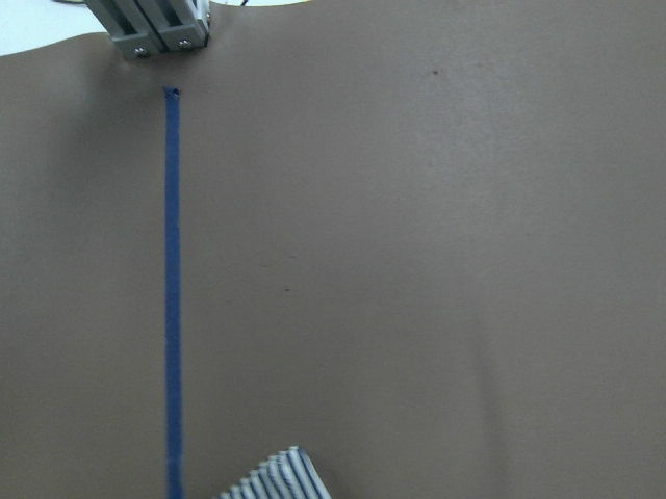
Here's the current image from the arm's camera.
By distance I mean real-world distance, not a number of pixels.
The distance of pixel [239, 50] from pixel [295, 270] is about 171 mm.
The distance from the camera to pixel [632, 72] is 315 mm.
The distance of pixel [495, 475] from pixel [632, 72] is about 268 mm.
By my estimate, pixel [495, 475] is 258 mm from the camera.
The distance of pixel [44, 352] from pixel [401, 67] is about 300 mm.
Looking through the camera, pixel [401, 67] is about 334 mm away.
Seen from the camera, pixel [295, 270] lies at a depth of 300 mm.
